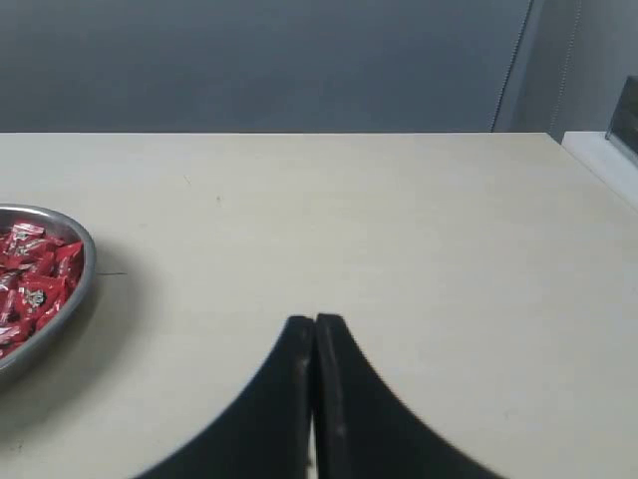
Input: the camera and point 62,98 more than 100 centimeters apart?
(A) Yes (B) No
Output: (B) No
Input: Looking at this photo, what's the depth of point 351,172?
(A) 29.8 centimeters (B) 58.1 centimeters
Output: (B) 58.1 centimeters
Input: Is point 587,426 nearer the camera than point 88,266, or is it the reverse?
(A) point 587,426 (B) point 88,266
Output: (A) point 587,426
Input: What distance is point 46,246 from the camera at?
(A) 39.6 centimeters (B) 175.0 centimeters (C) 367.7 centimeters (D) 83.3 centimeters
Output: (A) 39.6 centimeters
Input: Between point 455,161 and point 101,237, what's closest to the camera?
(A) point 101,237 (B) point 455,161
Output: (A) point 101,237
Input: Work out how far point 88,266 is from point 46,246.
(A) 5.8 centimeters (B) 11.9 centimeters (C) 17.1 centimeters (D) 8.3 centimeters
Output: (A) 5.8 centimeters
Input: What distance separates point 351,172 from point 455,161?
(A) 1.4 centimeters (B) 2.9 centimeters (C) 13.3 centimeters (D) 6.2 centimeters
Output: (C) 13.3 centimeters
